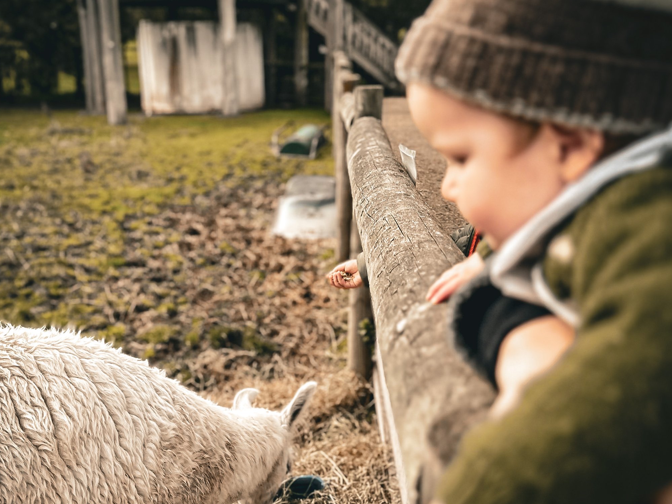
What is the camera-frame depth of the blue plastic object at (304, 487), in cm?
377.3
